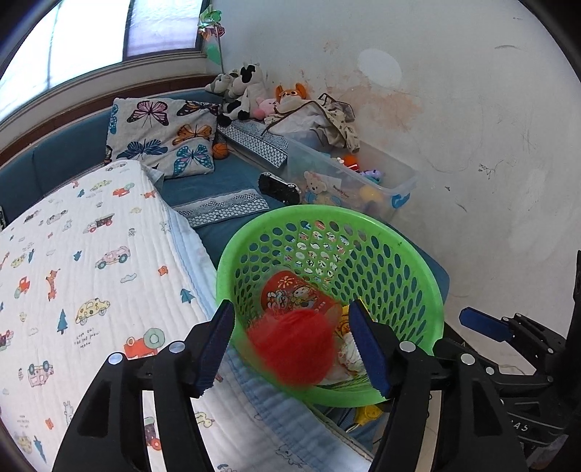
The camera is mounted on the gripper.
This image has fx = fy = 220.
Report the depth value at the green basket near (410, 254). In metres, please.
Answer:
approximately 0.289 m
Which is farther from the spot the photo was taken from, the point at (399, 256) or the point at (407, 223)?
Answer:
the point at (407, 223)
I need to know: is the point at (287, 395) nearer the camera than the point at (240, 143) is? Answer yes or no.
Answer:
yes
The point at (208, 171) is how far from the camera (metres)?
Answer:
approximately 0.940 m
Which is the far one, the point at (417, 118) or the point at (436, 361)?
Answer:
the point at (417, 118)
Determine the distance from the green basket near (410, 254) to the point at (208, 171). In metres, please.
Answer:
approximately 0.924 m
